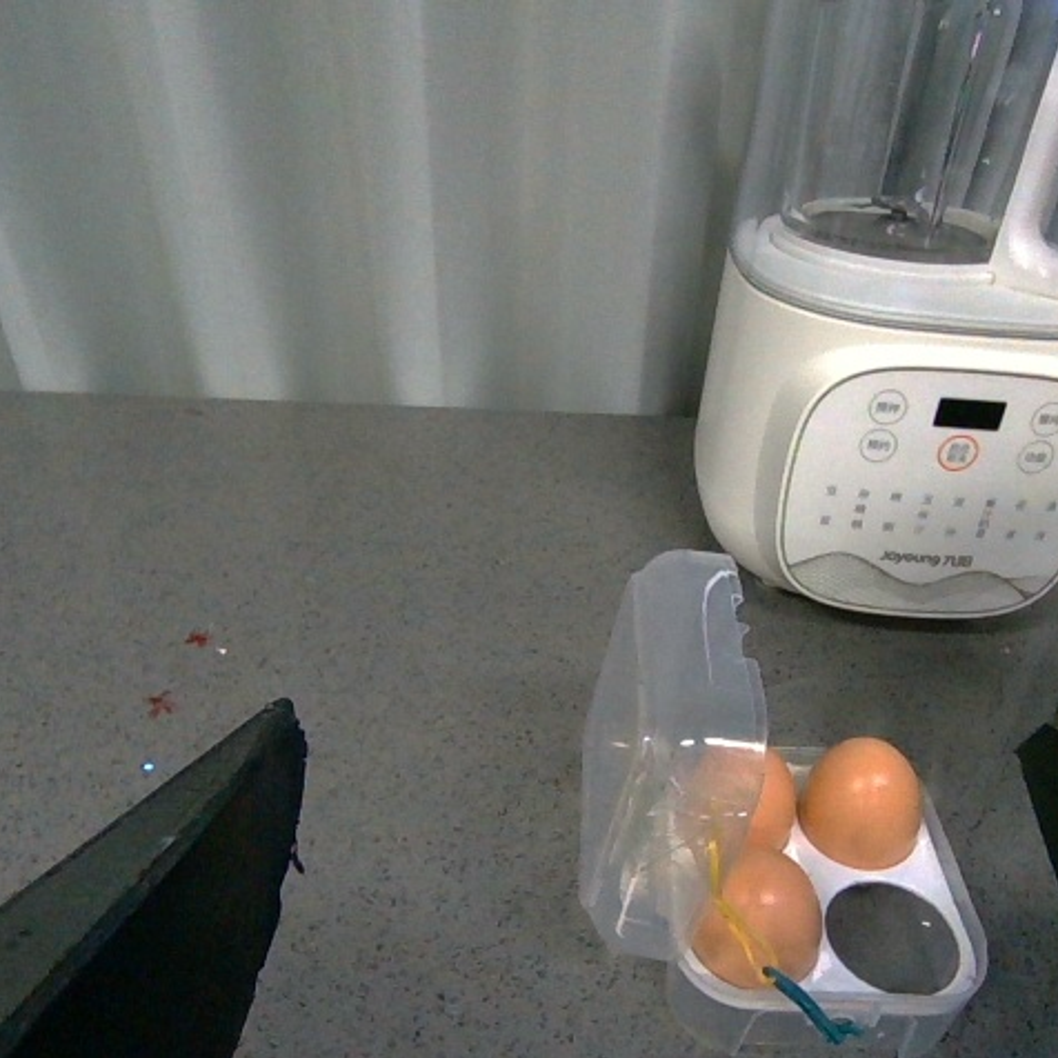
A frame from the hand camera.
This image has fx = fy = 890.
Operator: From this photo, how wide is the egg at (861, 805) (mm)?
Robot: Best guess: 40 mm.
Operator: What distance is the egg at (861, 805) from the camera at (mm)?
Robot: 312 mm, roughly.
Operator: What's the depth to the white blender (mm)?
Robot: 470 mm, roughly.
